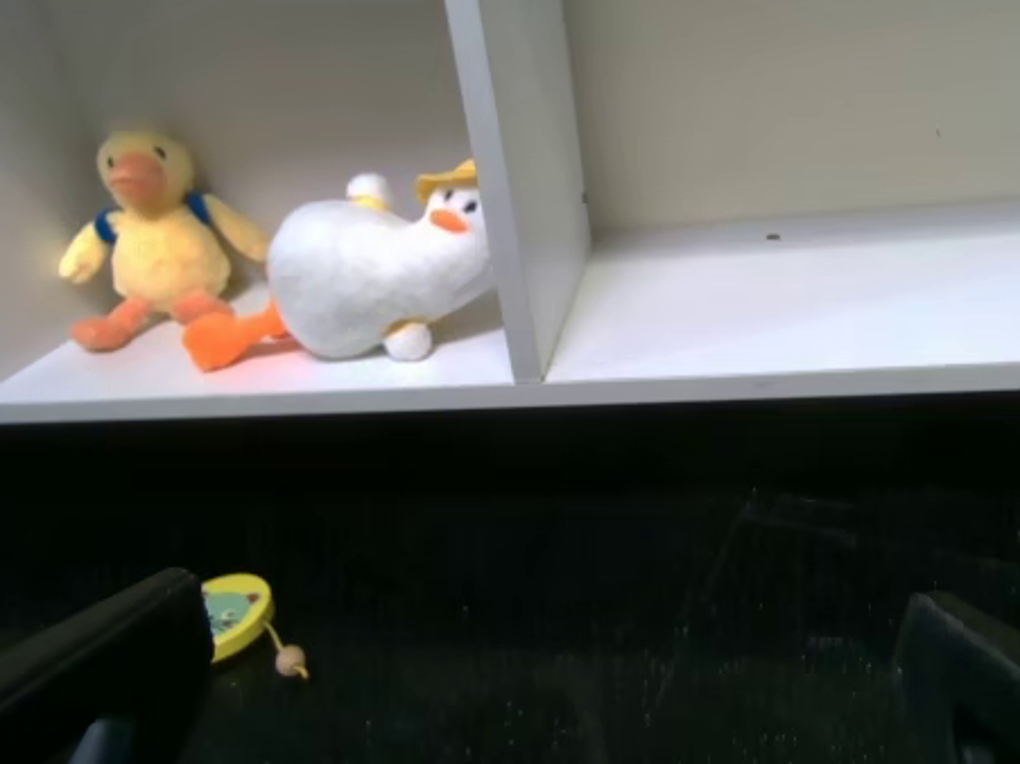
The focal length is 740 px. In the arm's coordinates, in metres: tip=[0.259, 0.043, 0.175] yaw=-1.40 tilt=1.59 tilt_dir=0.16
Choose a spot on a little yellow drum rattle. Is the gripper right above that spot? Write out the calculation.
Little yellow drum rattle: at (236, 593)
Going straight down, the gripper lands: below the picture
Offset right in the picture ≈ -0.181 m
Offset up in the picture ≈ 0.180 m
Picture right, in the arm's axes = (cos(yaw), sin(yaw)) = (cos(-1.40), sin(-1.40)) = (0.170, -0.985)
Picture up, in the arm's axes = (-sin(yaw), cos(yaw)) = (0.985, 0.170)
Move = offset right · picture right + offset up · picture up = -0.181 · (0.170, -0.985) + 0.180 · (0.985, 0.170) = (0.147, 0.209) m
Goal = tip + move = (0.259, 0.043) + (0.147, 0.209) = (0.406, 0.252) m
Length of the move = √(0.147² + 0.209²) = 0.256 m
Lined up (within 0.02 m)? 0.256 ≥ 0.02, so no
